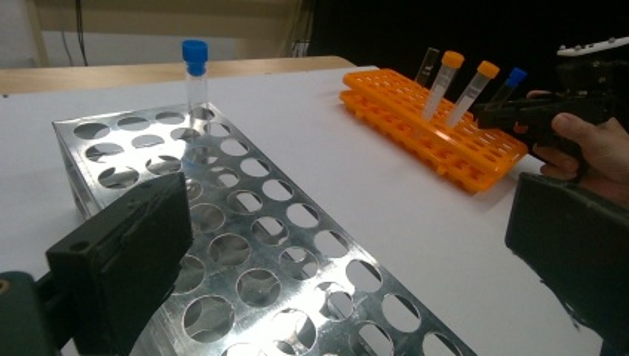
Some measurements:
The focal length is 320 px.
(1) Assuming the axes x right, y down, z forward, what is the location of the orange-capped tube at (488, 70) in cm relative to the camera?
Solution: [19.4, -12.0, 35.5]
